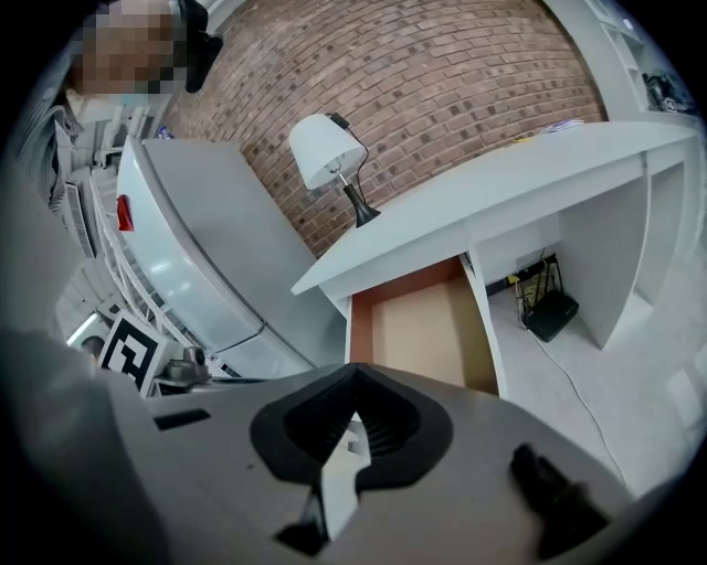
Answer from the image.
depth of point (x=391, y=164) Approx. 67 centimetres
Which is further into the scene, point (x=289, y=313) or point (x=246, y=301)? Point (x=289, y=313)
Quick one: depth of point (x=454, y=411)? Approx. 5 centimetres
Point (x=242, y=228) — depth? Approx. 55 centimetres
